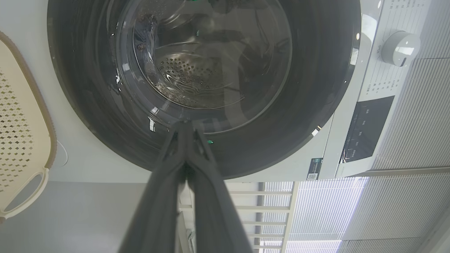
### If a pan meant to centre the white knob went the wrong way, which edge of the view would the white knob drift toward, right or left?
Right

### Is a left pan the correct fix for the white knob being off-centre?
No

